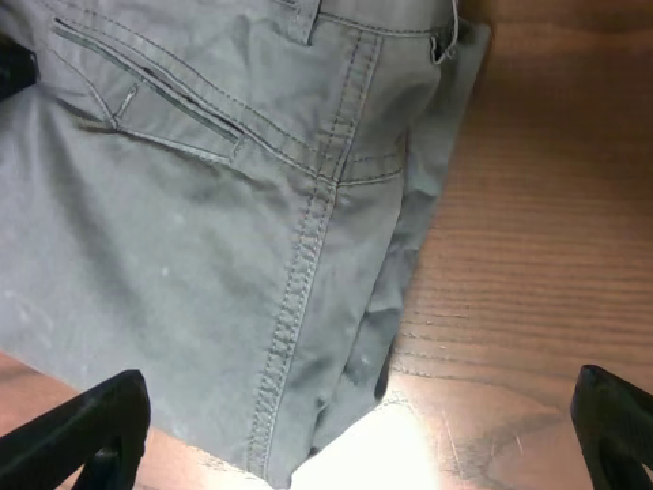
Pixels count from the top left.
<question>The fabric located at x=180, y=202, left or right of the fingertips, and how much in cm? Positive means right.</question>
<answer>-9.2</answer>
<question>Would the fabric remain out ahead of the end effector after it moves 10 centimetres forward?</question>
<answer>yes</answer>
